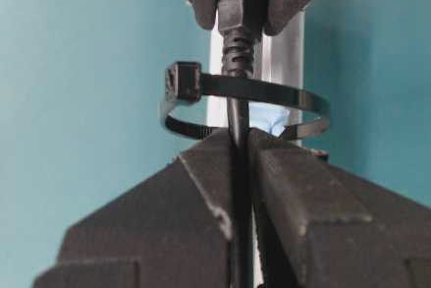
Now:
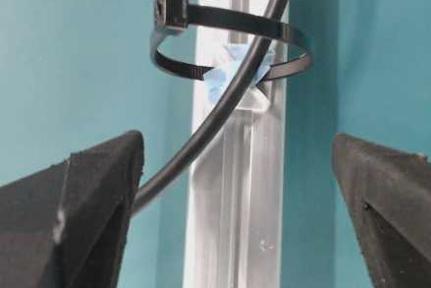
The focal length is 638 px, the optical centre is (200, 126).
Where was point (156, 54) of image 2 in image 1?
[167, 118]
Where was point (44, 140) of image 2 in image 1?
[48, 200]
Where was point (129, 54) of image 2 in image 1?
[136, 111]
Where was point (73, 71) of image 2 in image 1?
[79, 128]
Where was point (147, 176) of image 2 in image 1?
hidden
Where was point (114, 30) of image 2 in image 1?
[122, 87]
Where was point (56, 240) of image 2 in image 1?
on the gripper
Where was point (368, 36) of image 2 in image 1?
[383, 94]
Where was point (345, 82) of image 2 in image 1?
[359, 141]
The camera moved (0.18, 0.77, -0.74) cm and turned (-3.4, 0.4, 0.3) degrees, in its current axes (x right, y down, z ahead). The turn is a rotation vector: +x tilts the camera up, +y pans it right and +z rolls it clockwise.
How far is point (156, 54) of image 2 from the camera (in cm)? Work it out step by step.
Same point in image 1: (167, 118)
Lens distortion: small
Corrected for the turn = (167, 118) rotated by (3.4, -0.4, -0.3) degrees = (162, 80)
Parallax in y = 80 - 54 = 26 px
Pixels from centre = 80 - 126 = -46 px
Depth = (focal length * move down - pixels from centre * move ahead) / parallax = (638 * 0.77 - (-46) * (-0.74)) / 26 = (491.26 - 34.04) / 26 = 457.22 / 26 = 17.6 cm
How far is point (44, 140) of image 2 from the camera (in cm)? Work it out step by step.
Same point in image 1: (48, 200)
Lens distortion: small
Corrected for the turn = (48, 200) rotated by (3.4, -0.4, -0.3) degrees = (44, 163)
Parallax in y = 163 - 140 = 23 px
Pixels from centre = 163 - 126 = 37 px
Depth = (focal length * move down - pixels from centre * move ahead) / parallax = (638 * 0.77 - 37 * (-0.74)) / 23 = (491.26 - (-27.38)) / 23 = 518.64 / 23 = 22.5 cm
